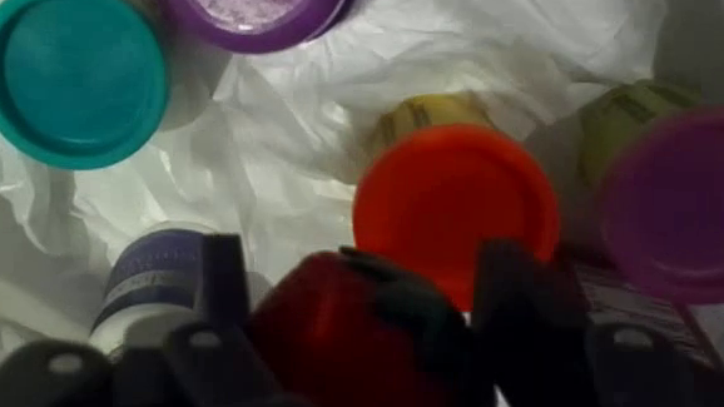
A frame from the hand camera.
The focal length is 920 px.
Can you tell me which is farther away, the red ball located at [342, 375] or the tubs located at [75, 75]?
The tubs.

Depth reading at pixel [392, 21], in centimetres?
26.7 centimetres.

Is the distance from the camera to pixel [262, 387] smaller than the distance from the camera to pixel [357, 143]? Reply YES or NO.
YES.

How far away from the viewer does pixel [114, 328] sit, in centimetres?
24.3 centimetres.

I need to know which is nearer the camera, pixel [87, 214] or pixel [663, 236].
Pixel [663, 236].

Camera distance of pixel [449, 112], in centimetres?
26.4 centimetres.

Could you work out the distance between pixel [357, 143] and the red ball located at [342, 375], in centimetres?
14.4 centimetres.

